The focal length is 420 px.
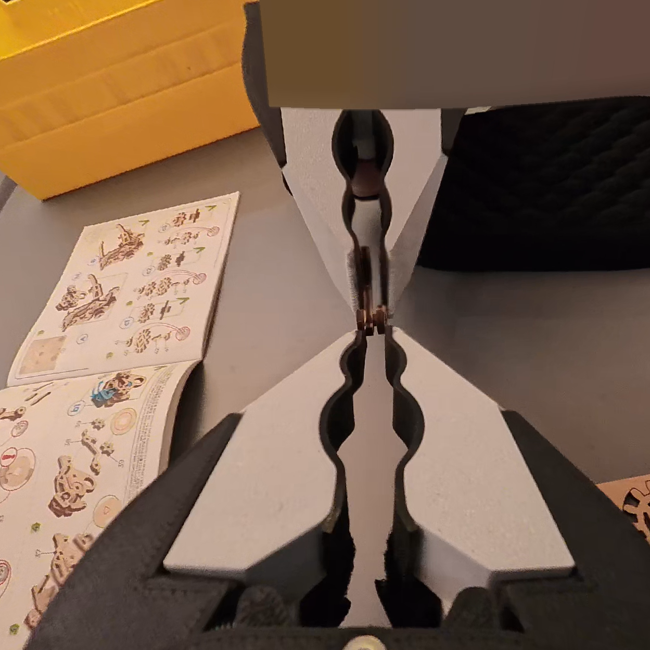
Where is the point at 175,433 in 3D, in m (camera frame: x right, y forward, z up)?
(-0.079, 0.235, -0.061)

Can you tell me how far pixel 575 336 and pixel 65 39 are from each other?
1.265ft

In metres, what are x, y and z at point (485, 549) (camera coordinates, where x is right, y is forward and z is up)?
(0.026, 0.060, -0.036)

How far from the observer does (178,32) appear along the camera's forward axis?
340 mm

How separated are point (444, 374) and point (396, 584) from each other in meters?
0.10

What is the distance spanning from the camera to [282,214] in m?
0.32

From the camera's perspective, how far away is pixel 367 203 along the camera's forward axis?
0.30 meters

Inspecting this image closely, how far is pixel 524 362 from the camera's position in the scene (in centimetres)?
19.0

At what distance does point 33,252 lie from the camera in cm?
39.6

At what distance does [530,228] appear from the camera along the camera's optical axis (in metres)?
0.21

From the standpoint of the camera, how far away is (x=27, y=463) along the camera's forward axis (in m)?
0.24

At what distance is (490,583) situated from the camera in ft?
0.18

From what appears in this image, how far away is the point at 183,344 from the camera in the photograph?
26.8 cm

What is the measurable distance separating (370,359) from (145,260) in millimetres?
203

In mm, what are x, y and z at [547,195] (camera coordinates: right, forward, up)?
(122, 222, 69)

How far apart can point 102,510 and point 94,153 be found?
0.32 m

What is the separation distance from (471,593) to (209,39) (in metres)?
0.39
